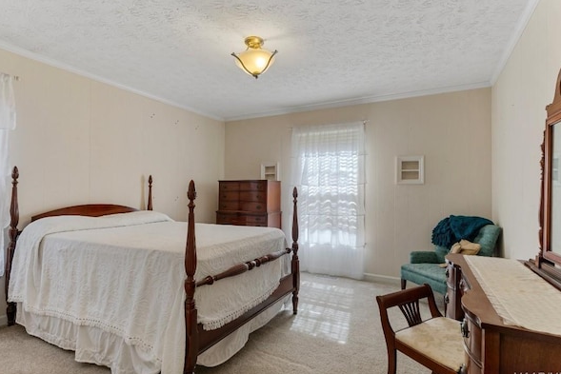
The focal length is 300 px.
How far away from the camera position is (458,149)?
3.98 m

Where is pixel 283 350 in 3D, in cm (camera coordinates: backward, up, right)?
(-245, -132, 2)

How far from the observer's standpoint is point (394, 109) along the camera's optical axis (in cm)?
434

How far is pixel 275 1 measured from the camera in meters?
2.15

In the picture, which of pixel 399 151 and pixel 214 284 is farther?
pixel 399 151

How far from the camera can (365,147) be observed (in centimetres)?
448

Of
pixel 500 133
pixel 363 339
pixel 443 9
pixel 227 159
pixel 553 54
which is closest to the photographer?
pixel 553 54

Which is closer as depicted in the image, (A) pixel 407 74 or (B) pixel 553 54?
(B) pixel 553 54

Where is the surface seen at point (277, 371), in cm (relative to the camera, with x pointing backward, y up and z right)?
(-217, -132, -2)

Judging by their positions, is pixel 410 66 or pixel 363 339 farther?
pixel 410 66

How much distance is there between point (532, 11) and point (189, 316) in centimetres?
309

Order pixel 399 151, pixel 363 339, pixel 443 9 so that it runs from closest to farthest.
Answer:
pixel 443 9 → pixel 363 339 → pixel 399 151

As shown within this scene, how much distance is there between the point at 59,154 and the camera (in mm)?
3176

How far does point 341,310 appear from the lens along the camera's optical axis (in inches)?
130

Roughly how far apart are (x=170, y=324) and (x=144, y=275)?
15.2 inches

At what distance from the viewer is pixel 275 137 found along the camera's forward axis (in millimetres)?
5208

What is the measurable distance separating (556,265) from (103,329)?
9.01 feet

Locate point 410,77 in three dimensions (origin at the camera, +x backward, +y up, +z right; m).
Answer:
(-3.67, 1.30, 1.55)

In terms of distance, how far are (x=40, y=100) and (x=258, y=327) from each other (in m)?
3.13

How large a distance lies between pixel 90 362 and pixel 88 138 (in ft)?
7.86

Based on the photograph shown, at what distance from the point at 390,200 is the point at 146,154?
3.47 metres

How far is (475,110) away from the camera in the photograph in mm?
3885

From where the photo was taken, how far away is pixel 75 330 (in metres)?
2.32
